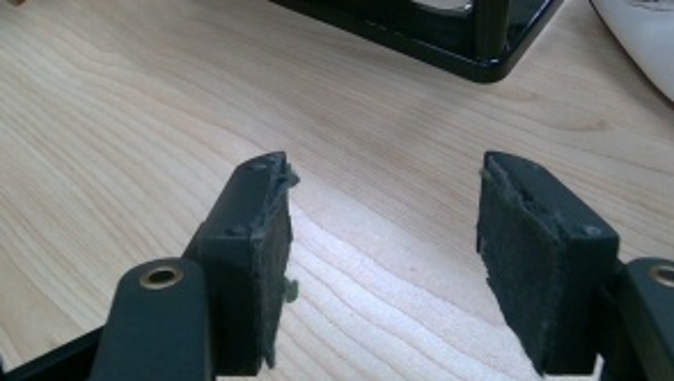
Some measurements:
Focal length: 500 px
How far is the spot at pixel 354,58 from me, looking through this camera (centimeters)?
about 27.6 cm
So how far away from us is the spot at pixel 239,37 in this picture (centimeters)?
about 30.5 cm
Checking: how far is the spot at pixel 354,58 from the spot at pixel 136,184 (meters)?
about 0.134 m
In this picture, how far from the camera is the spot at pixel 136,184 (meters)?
about 0.257 m
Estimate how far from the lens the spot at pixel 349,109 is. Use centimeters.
about 25.7 cm
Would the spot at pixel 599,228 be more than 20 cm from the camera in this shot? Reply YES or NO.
NO
